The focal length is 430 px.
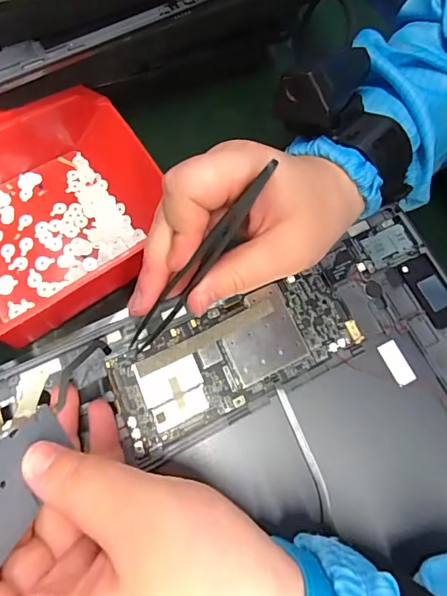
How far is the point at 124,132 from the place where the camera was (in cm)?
27.5

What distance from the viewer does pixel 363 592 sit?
0.170 m

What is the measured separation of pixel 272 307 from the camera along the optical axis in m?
0.240

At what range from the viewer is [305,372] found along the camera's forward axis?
239mm

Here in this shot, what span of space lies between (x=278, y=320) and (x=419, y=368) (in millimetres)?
75

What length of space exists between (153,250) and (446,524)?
179mm

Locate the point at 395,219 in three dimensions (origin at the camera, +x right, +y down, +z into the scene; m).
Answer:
(0.099, -0.051, 0.260)

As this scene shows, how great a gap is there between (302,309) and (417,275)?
0.070 meters

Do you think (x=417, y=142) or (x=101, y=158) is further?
(x=101, y=158)

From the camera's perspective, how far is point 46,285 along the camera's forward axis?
0.906 ft

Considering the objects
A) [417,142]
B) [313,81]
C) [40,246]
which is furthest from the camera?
[40,246]

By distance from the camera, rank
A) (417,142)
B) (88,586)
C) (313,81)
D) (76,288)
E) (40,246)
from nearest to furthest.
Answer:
(88,586)
(313,81)
(76,288)
(417,142)
(40,246)

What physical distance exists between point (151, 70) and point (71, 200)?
11.7cm

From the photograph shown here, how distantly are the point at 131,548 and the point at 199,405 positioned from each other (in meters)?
0.077

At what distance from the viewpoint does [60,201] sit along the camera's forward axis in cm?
28.8

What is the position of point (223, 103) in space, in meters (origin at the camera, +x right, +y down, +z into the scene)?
(0.000, -0.164, 0.331)

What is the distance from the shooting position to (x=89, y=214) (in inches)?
11.43

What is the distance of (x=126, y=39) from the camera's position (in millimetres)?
221

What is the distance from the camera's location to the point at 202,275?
0.194 metres

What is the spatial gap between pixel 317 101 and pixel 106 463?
0.612 ft

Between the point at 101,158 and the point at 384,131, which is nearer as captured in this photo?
the point at 384,131

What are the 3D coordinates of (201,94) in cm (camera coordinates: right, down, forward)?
(-1.8, -16.8, 32.2)

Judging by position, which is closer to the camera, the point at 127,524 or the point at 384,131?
the point at 127,524
